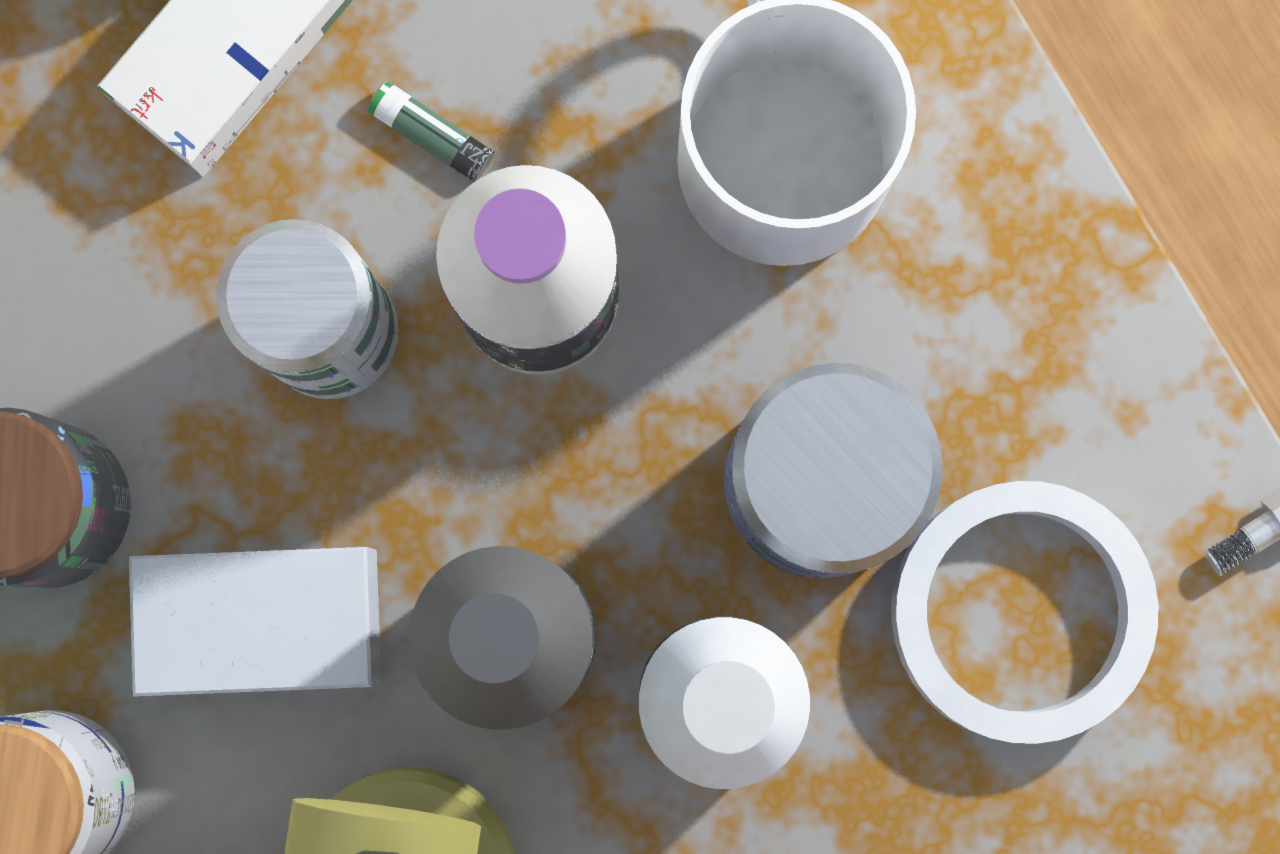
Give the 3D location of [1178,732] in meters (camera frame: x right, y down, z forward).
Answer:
(0.206, 0.117, 1.190)

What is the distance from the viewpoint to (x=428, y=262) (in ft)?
3.94

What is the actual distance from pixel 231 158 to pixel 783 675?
1.050 ft

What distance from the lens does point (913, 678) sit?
1.18 metres

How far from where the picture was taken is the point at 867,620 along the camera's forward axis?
3.913ft

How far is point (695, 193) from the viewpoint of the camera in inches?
45.04

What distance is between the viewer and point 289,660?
1.15m

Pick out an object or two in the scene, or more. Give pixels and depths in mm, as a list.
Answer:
- bottle [501,637]: 1035 mm
- bolt [1248,537]: 1180 mm

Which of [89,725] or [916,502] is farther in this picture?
[89,725]

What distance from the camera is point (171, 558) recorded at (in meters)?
1.15

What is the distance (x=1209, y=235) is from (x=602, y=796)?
87.6cm

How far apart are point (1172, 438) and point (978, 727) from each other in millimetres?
137

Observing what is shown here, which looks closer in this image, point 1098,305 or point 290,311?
point 290,311

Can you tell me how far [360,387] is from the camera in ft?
3.88

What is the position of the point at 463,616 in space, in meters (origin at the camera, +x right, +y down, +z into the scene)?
(-0.059, 0.063, 1.036)

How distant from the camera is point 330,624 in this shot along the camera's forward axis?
1.15m

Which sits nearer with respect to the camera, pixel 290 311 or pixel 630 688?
pixel 290 311

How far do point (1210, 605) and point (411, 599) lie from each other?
307 millimetres
